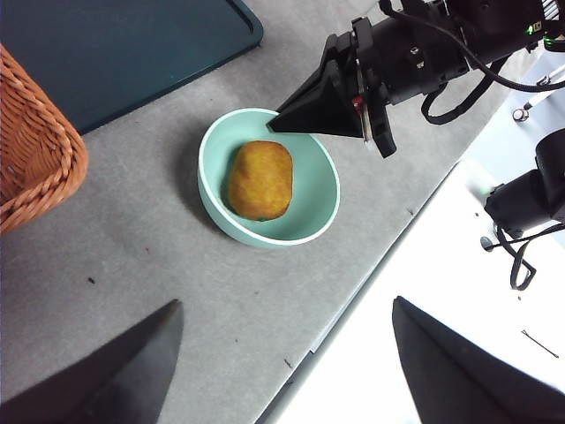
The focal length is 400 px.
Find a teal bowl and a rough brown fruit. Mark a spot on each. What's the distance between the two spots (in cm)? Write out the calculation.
Teal bowl: pixel (312, 209), depth ≈ 34.7 cm
Rough brown fruit: pixel (259, 190), depth ≈ 31.9 cm
Gap in the image plane ≈ 4.6 cm
Depth gap = 34.7 − 31.9 = 2.8 cm
Distance = √(gap in the image plane² + depth gap²) = √(4.6² + 2.8²) = 5.4 cm
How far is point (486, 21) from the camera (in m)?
0.26
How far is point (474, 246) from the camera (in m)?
0.46
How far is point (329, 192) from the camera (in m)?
0.34
